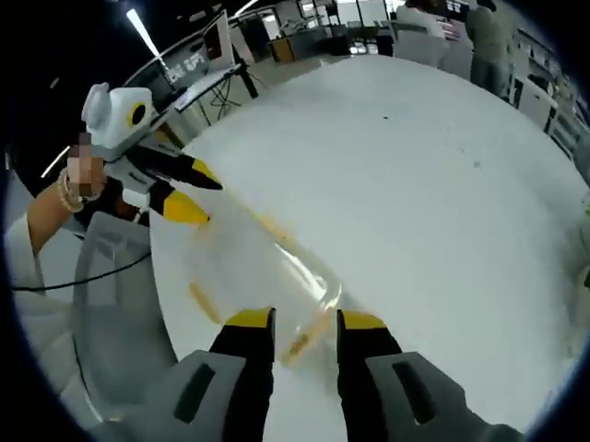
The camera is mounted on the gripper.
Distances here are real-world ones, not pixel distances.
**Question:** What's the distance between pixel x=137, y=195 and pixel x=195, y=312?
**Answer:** Approx. 19.7 cm.

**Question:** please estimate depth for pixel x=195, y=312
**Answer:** Approx. 24.5 cm.

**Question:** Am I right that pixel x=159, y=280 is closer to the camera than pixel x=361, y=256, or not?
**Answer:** No.

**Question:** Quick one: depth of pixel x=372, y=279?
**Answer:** Approx. 21.2 cm.

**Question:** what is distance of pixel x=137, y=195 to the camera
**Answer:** Approx. 13.3 cm.

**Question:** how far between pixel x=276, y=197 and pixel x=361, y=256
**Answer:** Approx. 16.6 cm.

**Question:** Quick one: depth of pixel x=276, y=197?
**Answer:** Approx. 31.5 cm.

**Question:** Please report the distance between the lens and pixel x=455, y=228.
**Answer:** Approx. 20.7 cm.

